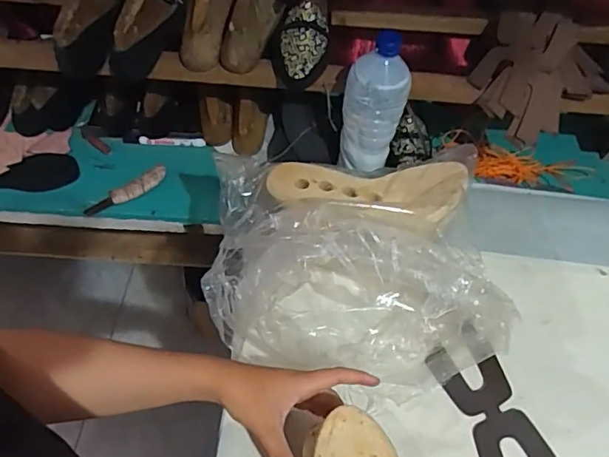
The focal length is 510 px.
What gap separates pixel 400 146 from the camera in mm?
910

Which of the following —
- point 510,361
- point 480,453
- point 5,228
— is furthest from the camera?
point 5,228

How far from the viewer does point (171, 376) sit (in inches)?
17.46

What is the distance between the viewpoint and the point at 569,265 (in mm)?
666

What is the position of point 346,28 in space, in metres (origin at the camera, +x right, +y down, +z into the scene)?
(0.074, -0.352, 0.898)

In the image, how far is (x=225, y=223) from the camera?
566mm

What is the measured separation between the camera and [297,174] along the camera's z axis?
1.945ft

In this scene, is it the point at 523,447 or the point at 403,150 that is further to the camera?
the point at 403,150

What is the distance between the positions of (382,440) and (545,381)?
257mm

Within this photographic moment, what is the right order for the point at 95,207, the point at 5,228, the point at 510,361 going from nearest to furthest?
the point at 510,361 → the point at 95,207 → the point at 5,228

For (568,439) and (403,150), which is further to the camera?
(403,150)

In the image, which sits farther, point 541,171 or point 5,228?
point 5,228

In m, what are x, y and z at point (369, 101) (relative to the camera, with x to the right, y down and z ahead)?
(0.087, -0.171, 0.689)

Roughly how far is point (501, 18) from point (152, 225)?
0.65m

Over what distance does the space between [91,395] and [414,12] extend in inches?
30.57

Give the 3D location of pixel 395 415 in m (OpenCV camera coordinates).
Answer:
(0.098, 0.203, 0.553)

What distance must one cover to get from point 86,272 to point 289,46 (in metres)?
1.04

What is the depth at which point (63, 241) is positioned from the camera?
123.8 cm

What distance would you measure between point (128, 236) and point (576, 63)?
3.334ft

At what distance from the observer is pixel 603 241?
68.6cm

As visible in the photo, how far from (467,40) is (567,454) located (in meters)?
0.67

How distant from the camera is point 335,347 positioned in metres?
0.59

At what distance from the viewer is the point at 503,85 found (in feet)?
2.48
